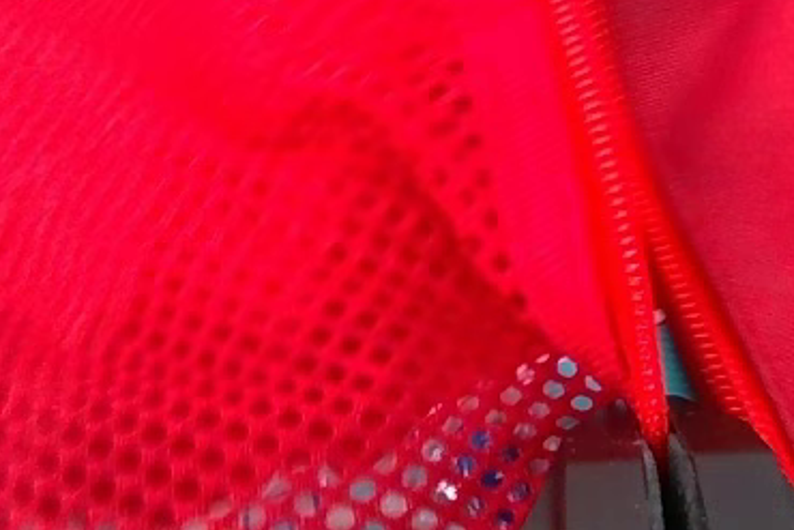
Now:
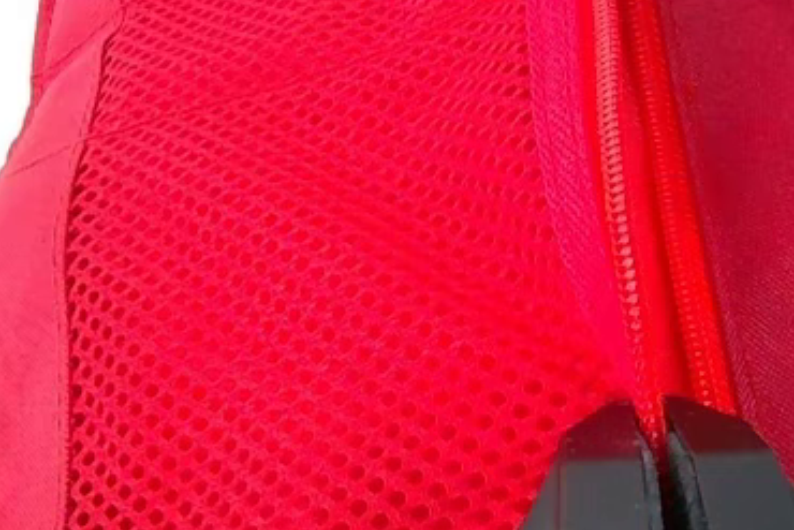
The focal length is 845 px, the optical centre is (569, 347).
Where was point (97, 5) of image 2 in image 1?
out of view
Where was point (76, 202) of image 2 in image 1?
out of view
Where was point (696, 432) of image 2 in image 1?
on the gripper
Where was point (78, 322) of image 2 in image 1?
out of view
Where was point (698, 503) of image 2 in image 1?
on the gripper
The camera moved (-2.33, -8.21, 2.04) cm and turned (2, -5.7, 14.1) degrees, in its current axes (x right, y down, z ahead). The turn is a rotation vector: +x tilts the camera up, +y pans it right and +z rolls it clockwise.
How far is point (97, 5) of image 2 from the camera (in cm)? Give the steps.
In image 1: out of view, so can't triangulate
Depth by eye ~ 17.1 cm
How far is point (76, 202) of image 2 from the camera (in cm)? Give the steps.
In image 1: out of view, so can't triangulate
Depth by eye ~ 14.8 cm
